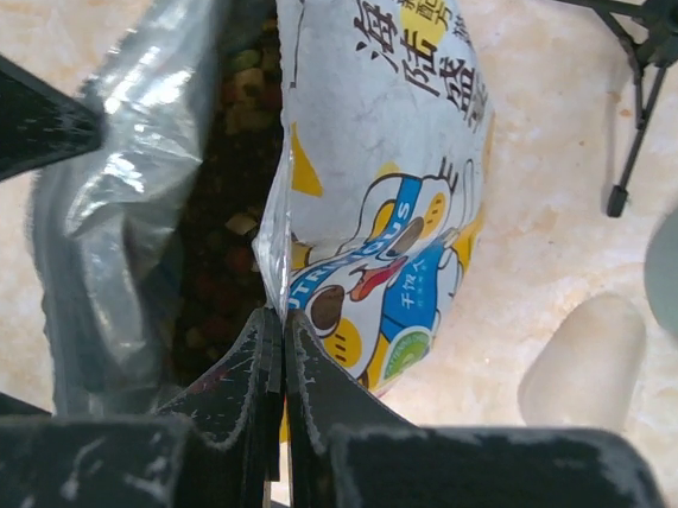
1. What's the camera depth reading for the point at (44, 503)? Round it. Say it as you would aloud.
Three centimetres
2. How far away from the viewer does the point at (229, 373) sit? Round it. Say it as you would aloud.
Nine centimetres
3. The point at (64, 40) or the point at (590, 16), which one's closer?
The point at (590, 16)
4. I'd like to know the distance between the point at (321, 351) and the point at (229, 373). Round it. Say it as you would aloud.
Two centimetres
